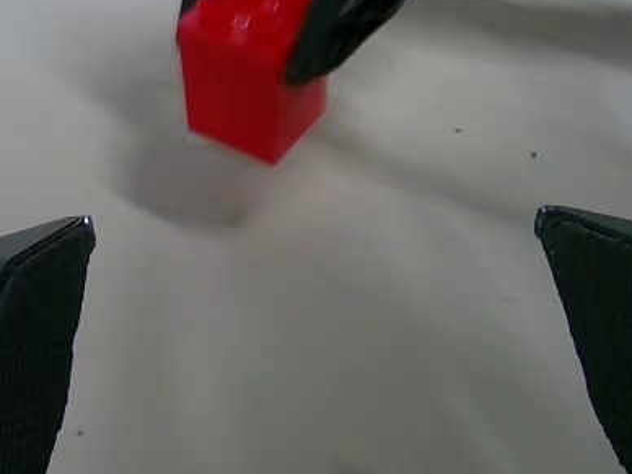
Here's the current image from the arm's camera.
<question>Let me know the depth of pixel (438,189).
(a) 22 cm
(b) 11 cm
(c) 43 cm
(d) 6 cm</question>
<answer>a</answer>
<question>I'd like to know the distance between pixel (259,223) and pixel (438,189).
(a) 4 cm
(b) 6 cm
(c) 10 cm
(d) 3 cm</question>
<answer>b</answer>
<question>What distance separates pixel (259,223) from the camera?
(a) 76 cm
(b) 20 cm
(c) 38 cm
(d) 10 cm</question>
<answer>b</answer>
<question>How far from the camera would you say pixel (292,121) is?
(a) 19 cm
(b) 9 cm
(c) 4 cm</question>
<answer>a</answer>
<question>From the camera, how far is pixel (546,150)?
(a) 46 cm
(b) 24 cm</question>
<answer>b</answer>
<question>Is pixel (147,199) further away from the camera than pixel (12,391)?
(a) Yes
(b) No</question>
<answer>a</answer>
